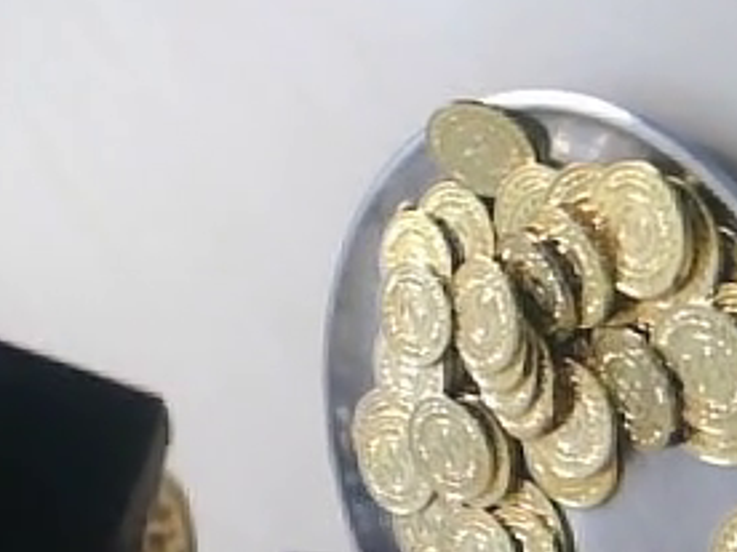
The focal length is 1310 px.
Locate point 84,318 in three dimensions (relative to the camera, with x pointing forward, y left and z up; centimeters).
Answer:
(65.0, 14.3, -2.1)

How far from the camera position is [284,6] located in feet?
1.57

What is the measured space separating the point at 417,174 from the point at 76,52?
0.27 metres

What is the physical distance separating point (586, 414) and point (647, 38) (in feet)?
0.34

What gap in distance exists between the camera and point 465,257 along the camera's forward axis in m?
0.41

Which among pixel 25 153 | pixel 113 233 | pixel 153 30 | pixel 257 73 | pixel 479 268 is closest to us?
pixel 479 268

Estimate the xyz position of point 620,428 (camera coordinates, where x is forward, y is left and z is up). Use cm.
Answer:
(37.0, -6.7, -4.1)

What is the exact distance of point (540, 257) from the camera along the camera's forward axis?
14.51 inches

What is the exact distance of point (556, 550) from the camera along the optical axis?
0.39 m

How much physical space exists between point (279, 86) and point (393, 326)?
111 millimetres

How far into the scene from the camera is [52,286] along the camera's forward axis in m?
0.68

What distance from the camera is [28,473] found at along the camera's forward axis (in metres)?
0.11

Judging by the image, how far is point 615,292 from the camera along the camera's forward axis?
357 mm

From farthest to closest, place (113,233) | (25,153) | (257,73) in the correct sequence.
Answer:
(25,153) → (113,233) → (257,73)

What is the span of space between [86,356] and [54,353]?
1.67 inches

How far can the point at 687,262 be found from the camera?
33.2 centimetres

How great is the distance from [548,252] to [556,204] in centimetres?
1.3

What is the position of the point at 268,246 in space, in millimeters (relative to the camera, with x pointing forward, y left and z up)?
(505, 38, 11)

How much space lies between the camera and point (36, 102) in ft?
2.20

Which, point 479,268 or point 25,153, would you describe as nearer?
point 479,268

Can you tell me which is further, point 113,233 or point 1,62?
point 1,62

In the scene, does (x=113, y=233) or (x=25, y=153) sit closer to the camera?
(x=113, y=233)

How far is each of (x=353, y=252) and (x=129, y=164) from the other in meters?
0.19
